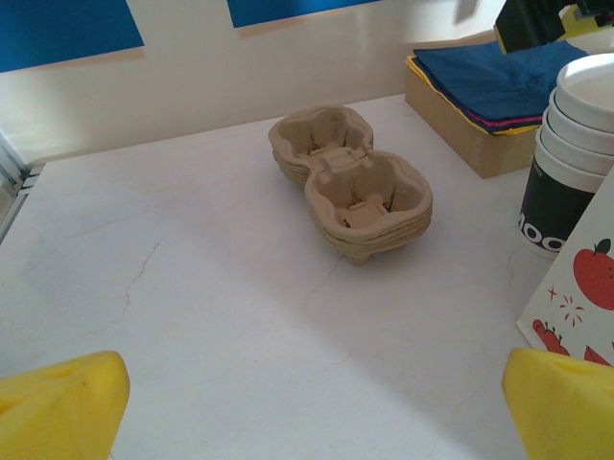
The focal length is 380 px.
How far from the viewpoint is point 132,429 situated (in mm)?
291

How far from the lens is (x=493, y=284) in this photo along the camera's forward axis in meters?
0.340

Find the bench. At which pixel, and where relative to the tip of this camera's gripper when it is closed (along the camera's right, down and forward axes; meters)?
[211, 316], offset (-0.092, 0.047, 0.260)

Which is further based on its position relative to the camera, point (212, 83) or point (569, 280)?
point (212, 83)

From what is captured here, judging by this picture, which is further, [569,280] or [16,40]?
[16,40]

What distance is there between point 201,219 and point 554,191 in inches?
13.95

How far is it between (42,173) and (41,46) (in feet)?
0.584

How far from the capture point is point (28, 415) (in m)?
0.064

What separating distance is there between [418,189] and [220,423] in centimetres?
25.4

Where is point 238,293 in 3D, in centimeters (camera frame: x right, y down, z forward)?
(-6.7, 6.3, 36.7)

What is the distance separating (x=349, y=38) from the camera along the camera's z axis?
1.792 ft

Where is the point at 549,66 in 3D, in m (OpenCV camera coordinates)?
(0.299, -0.202, 0.462)

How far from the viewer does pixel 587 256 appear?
21.7cm

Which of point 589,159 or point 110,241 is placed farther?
point 110,241

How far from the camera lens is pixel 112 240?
1.447 feet

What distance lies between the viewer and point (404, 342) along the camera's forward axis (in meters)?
0.313

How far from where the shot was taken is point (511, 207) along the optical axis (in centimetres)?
40.0

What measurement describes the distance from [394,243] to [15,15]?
0.534 m
